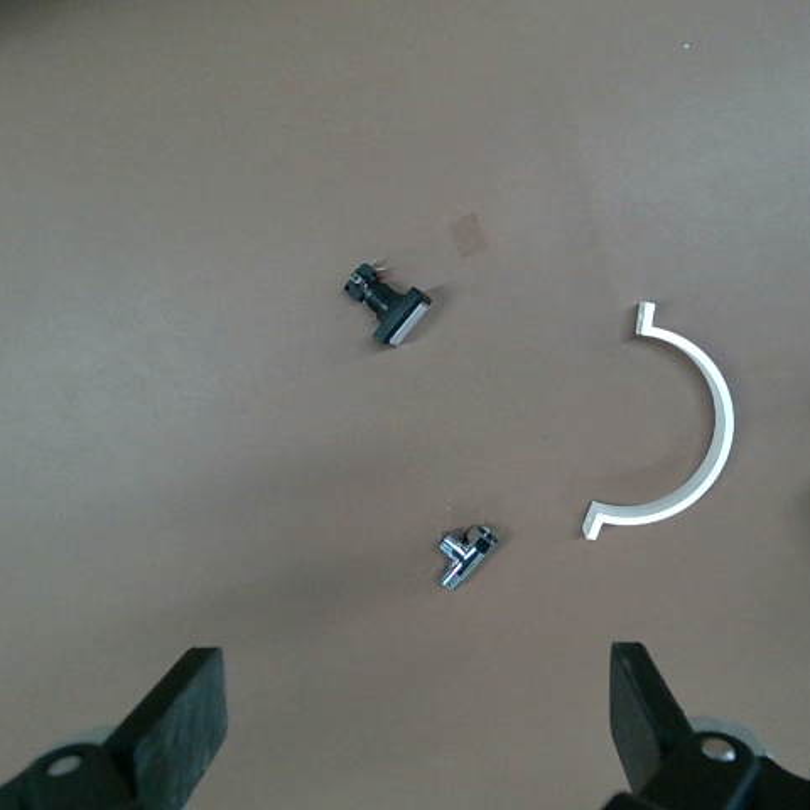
> Fingertips to the white curved strip: how far?
About 0.403 m straight-line.
